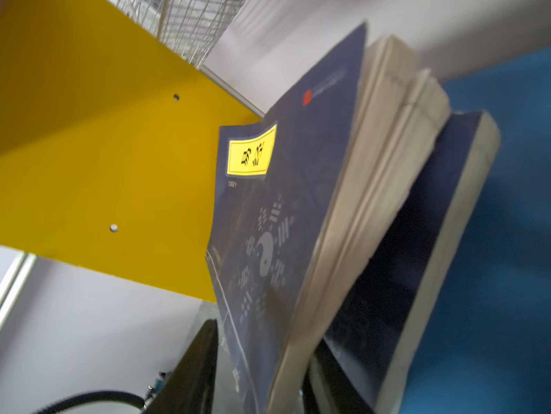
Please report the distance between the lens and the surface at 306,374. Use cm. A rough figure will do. About 9 centimetres from the camera.
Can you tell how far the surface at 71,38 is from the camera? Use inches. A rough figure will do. About 7 inches from the camera.
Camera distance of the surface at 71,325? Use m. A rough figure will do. It's roughly 0.51 metres from the lens.
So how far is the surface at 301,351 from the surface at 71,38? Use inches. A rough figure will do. They're about 10 inches apart.
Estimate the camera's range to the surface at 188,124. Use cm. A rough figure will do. 23 centimetres.
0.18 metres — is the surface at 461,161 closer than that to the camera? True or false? True
